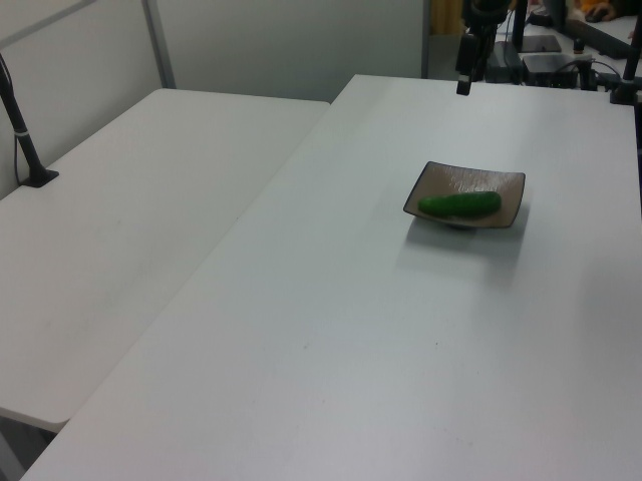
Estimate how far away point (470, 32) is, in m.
1.004
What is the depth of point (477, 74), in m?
1.114
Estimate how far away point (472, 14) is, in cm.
99.2
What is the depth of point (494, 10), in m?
0.979
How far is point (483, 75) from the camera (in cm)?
111.1
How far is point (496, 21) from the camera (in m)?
0.991
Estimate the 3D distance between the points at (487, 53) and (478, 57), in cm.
7.6
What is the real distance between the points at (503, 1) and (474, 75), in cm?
16.3
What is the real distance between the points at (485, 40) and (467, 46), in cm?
5.1
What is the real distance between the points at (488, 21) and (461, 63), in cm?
7.6
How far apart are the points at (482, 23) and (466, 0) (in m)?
0.045
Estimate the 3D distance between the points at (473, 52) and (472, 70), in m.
0.038
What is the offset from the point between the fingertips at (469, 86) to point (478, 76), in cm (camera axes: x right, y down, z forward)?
2.3, -2.5, 2.7
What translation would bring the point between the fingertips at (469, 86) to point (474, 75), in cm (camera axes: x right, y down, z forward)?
1.6, -2.8, 3.0
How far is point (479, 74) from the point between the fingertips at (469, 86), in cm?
4.5
